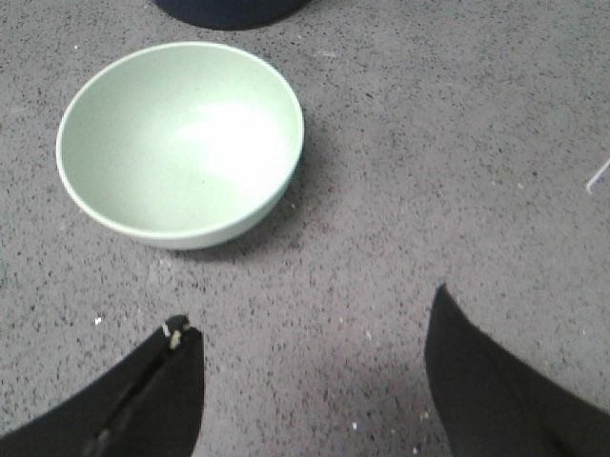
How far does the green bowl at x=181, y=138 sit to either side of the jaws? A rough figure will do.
9 centimetres to the left
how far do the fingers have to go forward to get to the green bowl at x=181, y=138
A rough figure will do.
22 centimetres
